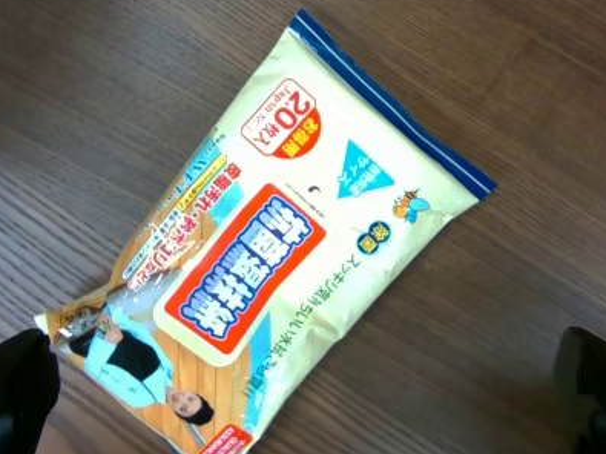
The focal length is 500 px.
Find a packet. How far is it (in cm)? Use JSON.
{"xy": [321, 187], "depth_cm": 25.7}
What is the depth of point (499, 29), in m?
0.269
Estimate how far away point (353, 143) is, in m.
0.257
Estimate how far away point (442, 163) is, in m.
0.258
